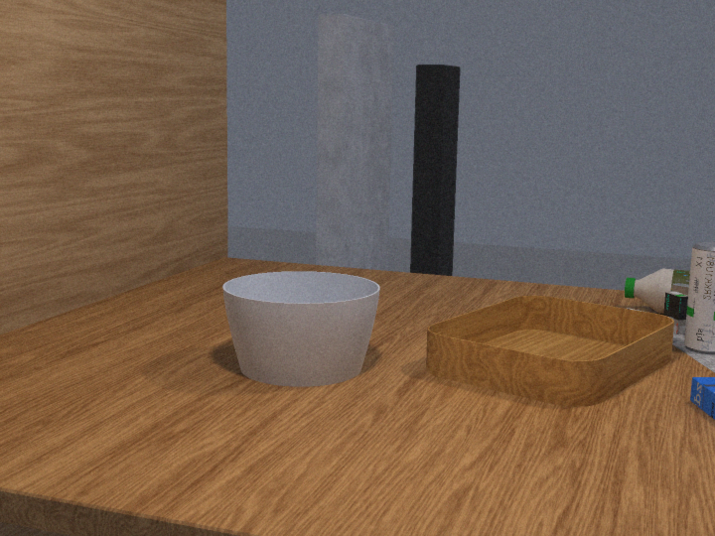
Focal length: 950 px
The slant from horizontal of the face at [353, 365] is 74 degrees.
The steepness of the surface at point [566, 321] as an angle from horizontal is 90 degrees.
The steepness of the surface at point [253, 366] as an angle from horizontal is 75 degrees.
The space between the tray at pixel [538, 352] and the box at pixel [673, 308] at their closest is 10 cm.
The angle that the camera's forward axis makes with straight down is 79 degrees.
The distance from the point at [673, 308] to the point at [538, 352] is 24 cm.
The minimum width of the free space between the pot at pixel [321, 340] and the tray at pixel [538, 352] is 6 cm.
